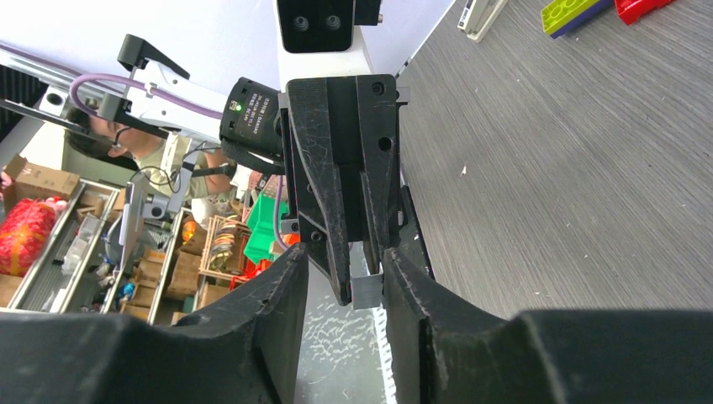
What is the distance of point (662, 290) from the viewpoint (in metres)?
0.264

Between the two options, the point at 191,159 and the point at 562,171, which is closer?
the point at 562,171

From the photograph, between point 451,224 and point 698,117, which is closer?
point 698,117

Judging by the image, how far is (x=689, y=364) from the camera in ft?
0.102

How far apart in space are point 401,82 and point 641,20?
16.35 inches

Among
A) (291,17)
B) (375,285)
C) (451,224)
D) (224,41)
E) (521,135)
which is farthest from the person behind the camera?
(224,41)

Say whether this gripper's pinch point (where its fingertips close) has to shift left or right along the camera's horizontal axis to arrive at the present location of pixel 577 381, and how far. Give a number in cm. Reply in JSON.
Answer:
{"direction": "right", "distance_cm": 2.2}

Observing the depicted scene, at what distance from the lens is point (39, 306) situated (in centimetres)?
313.7

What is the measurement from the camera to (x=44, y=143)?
355.4 cm

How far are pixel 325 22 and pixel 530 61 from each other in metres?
0.340

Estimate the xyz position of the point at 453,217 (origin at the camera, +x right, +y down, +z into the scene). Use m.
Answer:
(0.132, 0.014, 0.473)

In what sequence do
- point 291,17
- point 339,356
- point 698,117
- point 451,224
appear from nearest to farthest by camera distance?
point 291,17
point 698,117
point 451,224
point 339,356

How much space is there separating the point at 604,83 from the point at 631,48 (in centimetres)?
3.6

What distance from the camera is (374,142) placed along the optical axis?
0.633 feet

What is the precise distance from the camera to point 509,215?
1.312 ft

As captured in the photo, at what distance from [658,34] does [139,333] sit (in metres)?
0.442

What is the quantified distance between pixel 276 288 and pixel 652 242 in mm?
312

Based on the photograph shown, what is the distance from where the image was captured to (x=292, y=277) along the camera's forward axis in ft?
0.336

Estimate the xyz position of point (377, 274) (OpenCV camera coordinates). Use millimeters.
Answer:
(10, 28, 149)

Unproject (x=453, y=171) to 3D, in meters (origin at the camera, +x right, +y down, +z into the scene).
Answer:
(0.140, -0.048, 0.501)

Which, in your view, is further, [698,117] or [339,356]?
[339,356]

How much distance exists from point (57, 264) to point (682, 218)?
14.169ft

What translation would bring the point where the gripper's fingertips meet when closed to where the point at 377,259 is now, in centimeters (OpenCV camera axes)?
(1.5, 0.6, 1.5)

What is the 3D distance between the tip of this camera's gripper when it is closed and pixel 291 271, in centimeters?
4.5

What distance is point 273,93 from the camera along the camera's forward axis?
11.28 inches

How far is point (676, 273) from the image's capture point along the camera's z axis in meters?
0.260

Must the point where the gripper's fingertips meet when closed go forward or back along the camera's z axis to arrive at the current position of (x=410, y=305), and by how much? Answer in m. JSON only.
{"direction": "back", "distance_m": 0.067}
